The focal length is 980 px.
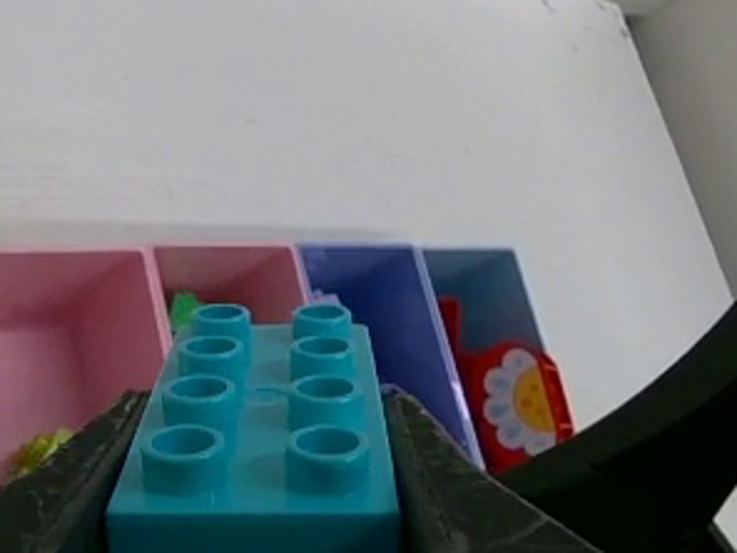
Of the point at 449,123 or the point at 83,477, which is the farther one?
the point at 449,123

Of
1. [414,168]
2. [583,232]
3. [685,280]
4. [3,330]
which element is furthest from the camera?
[685,280]

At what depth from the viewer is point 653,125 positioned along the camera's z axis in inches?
33.15

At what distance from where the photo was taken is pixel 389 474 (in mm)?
110

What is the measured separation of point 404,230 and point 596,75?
0.306 m

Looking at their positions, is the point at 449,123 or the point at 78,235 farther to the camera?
the point at 449,123

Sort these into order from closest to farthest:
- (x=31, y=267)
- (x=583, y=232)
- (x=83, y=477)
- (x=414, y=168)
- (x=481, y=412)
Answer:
(x=83, y=477) → (x=31, y=267) → (x=481, y=412) → (x=414, y=168) → (x=583, y=232)

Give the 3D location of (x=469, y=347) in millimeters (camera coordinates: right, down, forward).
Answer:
(55, 40, 548)

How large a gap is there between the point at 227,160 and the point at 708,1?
54.9cm

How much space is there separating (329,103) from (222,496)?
1.676ft

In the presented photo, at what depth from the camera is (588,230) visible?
717 millimetres

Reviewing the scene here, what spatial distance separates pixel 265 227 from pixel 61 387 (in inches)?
6.13

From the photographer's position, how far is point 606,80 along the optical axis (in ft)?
2.687

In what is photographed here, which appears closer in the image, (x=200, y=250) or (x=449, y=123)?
(x=200, y=250)

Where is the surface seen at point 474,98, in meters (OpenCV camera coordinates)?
(0.073, -0.124, 0.693)

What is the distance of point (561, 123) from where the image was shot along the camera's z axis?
29.60 inches

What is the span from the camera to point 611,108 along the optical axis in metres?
0.807

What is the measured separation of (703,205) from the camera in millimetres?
885

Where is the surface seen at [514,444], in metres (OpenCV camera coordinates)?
(0.071, 0.082, 0.480)

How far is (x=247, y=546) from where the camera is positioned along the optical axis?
0.333 ft

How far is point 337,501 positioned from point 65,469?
31 millimetres

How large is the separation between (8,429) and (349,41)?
35.0cm

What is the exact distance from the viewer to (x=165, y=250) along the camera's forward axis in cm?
39.6
